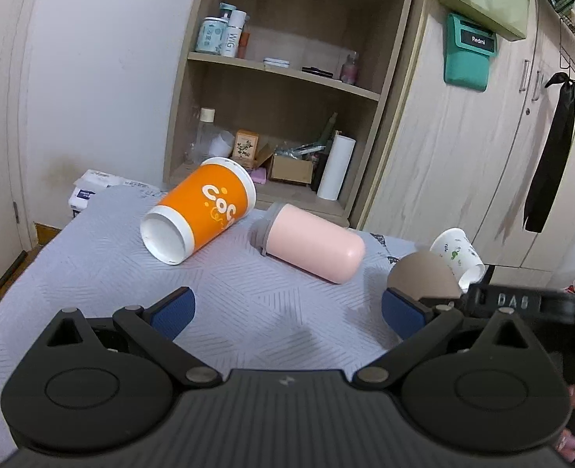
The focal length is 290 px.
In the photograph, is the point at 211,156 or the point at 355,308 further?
the point at 211,156

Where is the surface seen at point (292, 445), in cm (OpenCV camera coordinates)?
(0.1, 3.7, 4.1)

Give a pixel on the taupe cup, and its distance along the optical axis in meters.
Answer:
(422, 271), 0.279 meters

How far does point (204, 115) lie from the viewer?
73.8 centimetres

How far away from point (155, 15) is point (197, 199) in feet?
3.039

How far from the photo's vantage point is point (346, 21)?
73.4cm

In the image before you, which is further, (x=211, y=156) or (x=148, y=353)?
(x=211, y=156)

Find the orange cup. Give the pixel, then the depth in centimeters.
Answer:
(199, 211), 28.0 centimeters

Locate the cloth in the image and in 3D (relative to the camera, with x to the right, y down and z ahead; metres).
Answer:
(86, 262), at (-0.203, 0.031, 0.244)

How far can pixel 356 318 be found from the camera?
0.285 meters

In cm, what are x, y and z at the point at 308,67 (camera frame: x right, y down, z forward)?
(6.6, -52.1, 81.1)

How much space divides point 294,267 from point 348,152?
0.501m

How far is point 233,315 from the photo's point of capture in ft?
0.817

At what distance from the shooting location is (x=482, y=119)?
0.581m

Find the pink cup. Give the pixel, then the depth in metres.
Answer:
[311, 248], 0.312 metres

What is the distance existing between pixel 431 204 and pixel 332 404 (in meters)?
0.749

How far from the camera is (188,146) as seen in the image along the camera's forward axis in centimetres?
78.2

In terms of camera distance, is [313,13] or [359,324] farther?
[313,13]

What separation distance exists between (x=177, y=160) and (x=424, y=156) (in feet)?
2.070

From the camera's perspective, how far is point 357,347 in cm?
24.9

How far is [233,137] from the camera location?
2.831 ft
